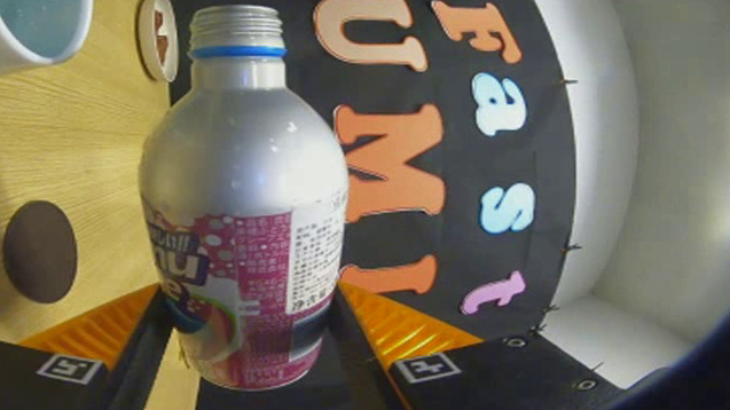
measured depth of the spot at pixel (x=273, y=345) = 12.0 centimetres
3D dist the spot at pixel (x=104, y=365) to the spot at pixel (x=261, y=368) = 6.6 centimetres
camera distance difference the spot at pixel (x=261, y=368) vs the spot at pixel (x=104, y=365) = 5.7 centimetres
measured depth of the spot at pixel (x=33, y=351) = 5.8 centimetres
